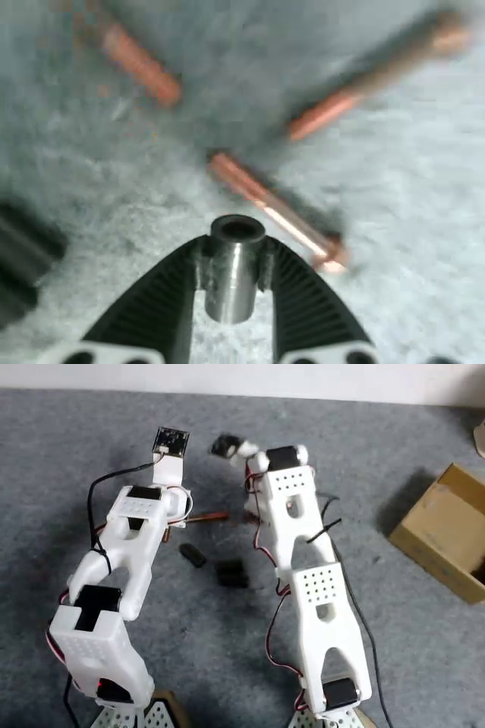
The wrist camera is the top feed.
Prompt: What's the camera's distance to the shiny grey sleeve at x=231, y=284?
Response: 0.115 m

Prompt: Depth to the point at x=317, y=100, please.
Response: 0.138 m

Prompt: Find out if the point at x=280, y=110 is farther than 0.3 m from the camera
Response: nope

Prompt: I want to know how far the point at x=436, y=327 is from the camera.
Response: 0.182 m

